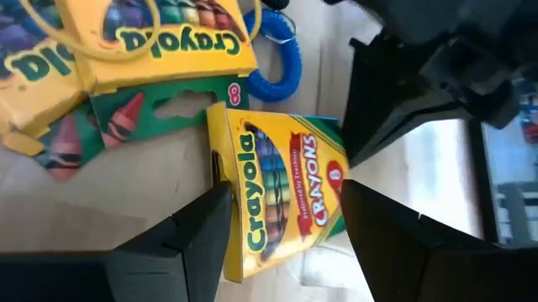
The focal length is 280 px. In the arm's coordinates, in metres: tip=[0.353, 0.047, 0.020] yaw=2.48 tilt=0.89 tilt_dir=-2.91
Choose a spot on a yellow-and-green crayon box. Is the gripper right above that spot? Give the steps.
Yellow-and-green crayon box: at (282, 189)
Where the gripper would land: (268, 200)
Error right in the image ≈ 0.008 m
Error up in the image ≈ 0.006 m
Image right, in the arm's axes = (cos(yaw), sin(yaw)) = (cos(2.48), sin(2.48)) = (-0.789, 0.614)
Image up, in the arm's axes = (-sin(yaw), cos(yaw)) = (-0.614, -0.789)
Move = error right × image right + error up × image up = 0.008 × (-0.789, 0.614) + 0.006 × (-0.614, -0.789) = (-0.010, 0.000) m
New position = tip + move = (0.353, 0.047) + (-0.010, 0.000) = (0.343, 0.047) m
Length of the move = √((-0.010)² + 0.000²) = 0.010 m
Lined up (within 0.02 m)? 0.010 < 0.02, so yes
